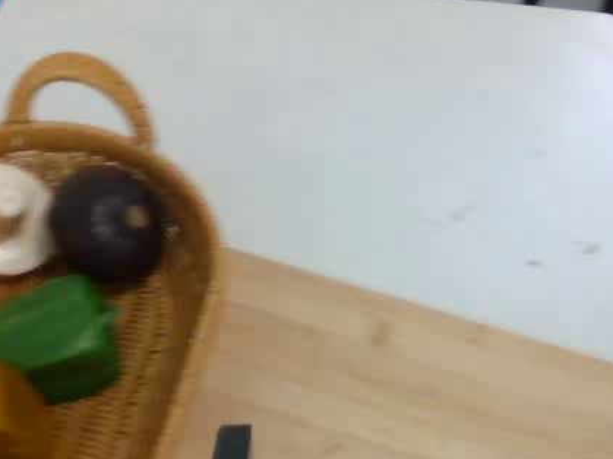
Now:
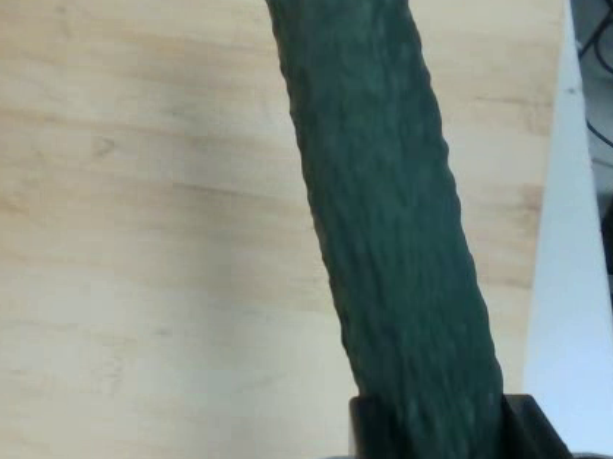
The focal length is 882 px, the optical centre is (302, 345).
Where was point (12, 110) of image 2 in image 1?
[274, 414]
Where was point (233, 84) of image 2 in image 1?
[420, 420]
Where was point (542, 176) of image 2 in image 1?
out of view
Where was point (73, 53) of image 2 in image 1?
[318, 382]
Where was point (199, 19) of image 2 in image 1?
[402, 372]
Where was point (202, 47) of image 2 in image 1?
[402, 391]
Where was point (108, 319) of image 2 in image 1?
out of view
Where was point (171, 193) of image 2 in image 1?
out of view
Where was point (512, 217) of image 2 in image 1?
out of view
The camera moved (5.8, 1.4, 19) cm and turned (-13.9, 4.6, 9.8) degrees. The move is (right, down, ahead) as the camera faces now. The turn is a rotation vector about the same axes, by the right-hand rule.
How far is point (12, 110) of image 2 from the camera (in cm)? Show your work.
Match in image 1: (274, 414)
Lens distortion: small
Corrected for the turn = (274, 414) rotated by (13.9, -4.6, -9.8) degrees = (196, 209)
Disparity in x = 196 − 12 = 184 px
Pixels from centre = 196 − 302 = -106 px
Depth = (focal length × move right − pixels from centre × move ahead) / disparity = (882 × 5.8 − (-106) × 19) / 184 = (5115.6 − (-2014)) / 184 = 7129.6 / 184 = 38.7 cm
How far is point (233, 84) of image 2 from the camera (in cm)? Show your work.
Match in image 1: (420, 420)
Lens distortion: small
Corrected for the turn = (420, 420) rotated by (13.9, -4.6, -9.8) degrees = (342, 191)
Disparity in x = 342 − 233 = 109 px
Pixels from centre = 342 − 302 = 40 px
Depth = (focal length × move right − pixels from centre × move ahead) / disparity = (882 × 5.8 − 40 × 19) / 109 = (5115.6 − 760) / 109 = 4355.6 / 109 = 40.0 cm
